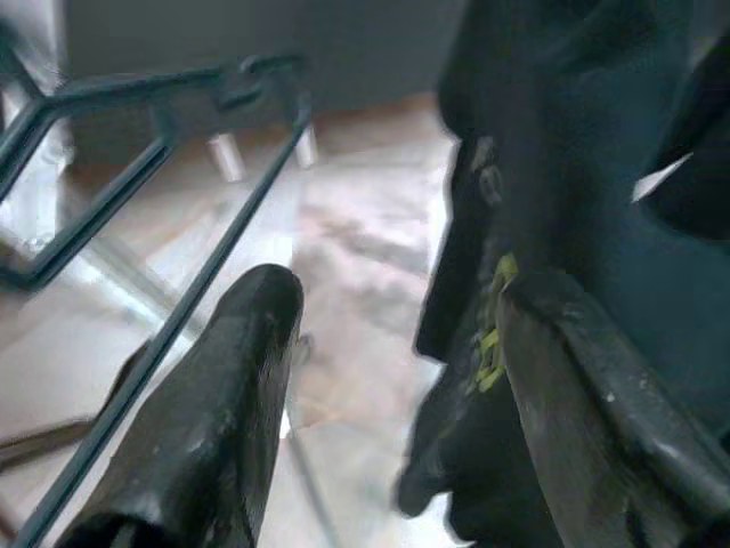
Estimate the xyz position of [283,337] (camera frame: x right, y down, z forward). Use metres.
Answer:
(-0.014, 0.010, 0.080)

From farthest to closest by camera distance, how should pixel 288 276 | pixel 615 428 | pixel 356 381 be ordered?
1. pixel 356 381
2. pixel 288 276
3. pixel 615 428

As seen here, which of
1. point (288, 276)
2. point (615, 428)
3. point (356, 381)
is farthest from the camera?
point (356, 381)

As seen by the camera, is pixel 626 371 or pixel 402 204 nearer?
pixel 626 371

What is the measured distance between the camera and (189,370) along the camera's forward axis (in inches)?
2.48

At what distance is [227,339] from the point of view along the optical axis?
0.067 m

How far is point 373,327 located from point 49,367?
0.616 m

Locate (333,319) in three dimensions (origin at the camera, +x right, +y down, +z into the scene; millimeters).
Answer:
(-58, 83, 905)

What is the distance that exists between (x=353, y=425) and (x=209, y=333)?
0.760 m

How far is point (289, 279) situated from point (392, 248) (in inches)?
35.58

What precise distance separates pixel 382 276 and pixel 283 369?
87.4 centimetres

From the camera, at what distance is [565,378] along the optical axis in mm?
69

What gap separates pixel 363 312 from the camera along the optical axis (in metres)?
0.910

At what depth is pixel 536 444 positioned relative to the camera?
8.0 cm

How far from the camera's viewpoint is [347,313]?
91.0cm

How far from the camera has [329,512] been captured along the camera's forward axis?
0.705 m

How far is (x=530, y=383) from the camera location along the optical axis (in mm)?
82

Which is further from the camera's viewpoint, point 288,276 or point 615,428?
point 288,276

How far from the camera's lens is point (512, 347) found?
0.092 metres

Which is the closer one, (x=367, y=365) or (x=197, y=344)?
(x=197, y=344)

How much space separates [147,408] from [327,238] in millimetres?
962

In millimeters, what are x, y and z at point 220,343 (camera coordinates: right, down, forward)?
(-21, 10, 67)
